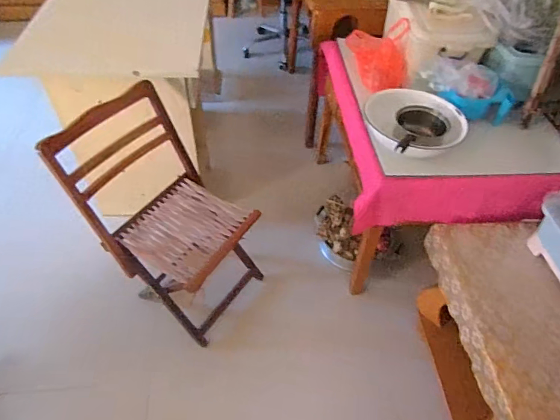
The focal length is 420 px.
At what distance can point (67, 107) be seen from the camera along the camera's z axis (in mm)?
1425

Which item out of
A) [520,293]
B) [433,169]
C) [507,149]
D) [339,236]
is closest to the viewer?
[520,293]

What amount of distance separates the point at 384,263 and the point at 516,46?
2.963 feet

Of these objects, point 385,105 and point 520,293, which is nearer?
point 520,293

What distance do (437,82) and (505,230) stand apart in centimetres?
51.1

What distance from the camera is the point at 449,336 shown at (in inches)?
56.05

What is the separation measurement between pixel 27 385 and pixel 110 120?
1.046 meters

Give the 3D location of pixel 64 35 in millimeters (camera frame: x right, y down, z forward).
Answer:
(-756, -613, 1464)

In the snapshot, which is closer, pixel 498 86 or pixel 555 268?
pixel 555 268

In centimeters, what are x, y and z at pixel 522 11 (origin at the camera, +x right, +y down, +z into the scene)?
(76.0, -62.4, 130.7)

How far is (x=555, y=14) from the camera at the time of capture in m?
1.264

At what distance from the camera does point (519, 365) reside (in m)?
0.998

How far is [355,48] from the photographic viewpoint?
1606 mm

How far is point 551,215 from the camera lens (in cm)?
112.6

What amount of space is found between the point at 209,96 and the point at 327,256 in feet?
4.176

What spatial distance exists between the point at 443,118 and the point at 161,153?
1121 millimetres

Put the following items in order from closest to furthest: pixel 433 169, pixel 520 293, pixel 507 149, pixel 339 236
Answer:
1. pixel 520 293
2. pixel 433 169
3. pixel 507 149
4. pixel 339 236

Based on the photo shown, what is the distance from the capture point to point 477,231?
4.053ft

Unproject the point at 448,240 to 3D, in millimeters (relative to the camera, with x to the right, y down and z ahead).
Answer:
(487, 88, 1205)

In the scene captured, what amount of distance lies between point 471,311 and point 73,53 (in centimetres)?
149.3

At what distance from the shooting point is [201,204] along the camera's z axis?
1431mm

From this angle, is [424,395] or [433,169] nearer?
[433,169]

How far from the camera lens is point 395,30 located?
142.6 centimetres
